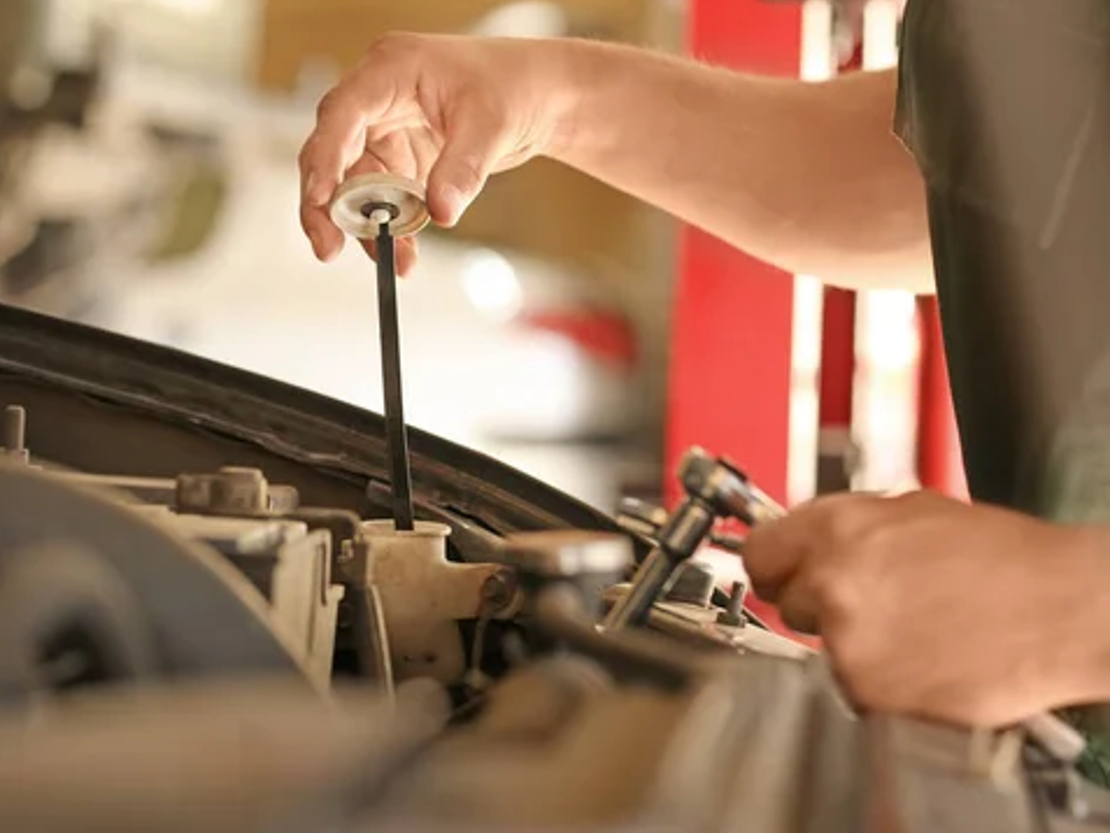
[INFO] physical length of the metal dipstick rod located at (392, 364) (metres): 0.17
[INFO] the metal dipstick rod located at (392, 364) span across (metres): 0.01
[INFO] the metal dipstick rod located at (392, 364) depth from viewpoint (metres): 1.31
